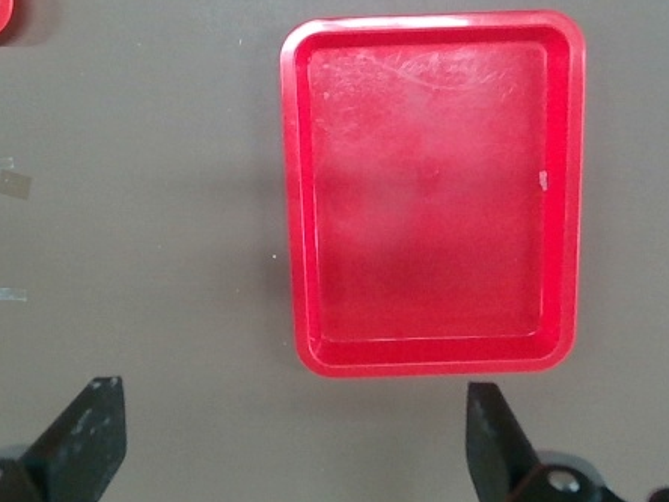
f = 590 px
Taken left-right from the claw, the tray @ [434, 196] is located 10 centimetres to the right.
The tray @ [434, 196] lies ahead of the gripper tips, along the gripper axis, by 39 centimetres.
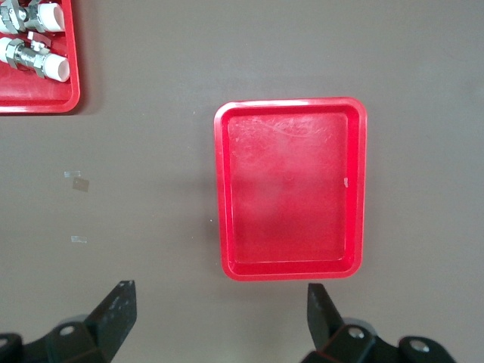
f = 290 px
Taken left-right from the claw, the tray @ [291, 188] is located 10 centimetres to the right.
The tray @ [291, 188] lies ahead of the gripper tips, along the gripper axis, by 39 centimetres.
